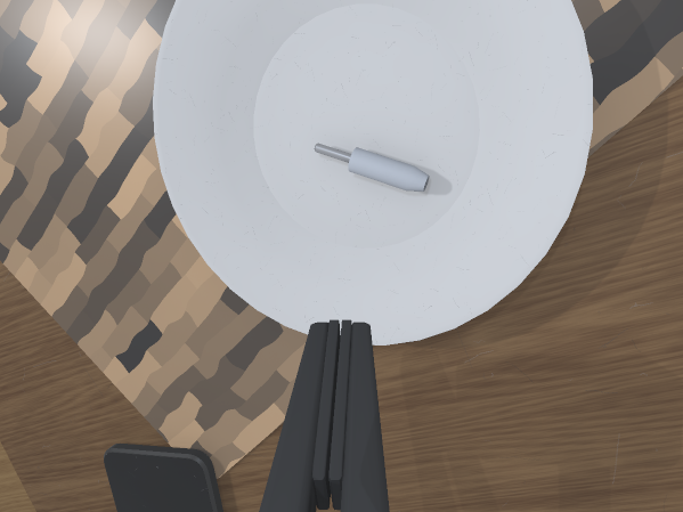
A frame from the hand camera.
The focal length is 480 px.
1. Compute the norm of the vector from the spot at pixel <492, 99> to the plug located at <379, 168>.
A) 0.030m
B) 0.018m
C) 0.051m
C
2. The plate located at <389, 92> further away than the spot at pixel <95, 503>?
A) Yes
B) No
B
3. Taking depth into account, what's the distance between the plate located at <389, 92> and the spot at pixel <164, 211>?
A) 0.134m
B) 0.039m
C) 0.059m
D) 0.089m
A
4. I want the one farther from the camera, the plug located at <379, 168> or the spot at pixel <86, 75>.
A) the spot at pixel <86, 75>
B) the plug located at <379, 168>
A
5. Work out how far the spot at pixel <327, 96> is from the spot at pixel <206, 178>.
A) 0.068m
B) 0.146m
A
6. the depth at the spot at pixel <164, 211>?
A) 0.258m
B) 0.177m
A
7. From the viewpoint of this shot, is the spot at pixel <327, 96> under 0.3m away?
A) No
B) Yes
B
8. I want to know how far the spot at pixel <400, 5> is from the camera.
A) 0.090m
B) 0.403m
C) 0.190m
C
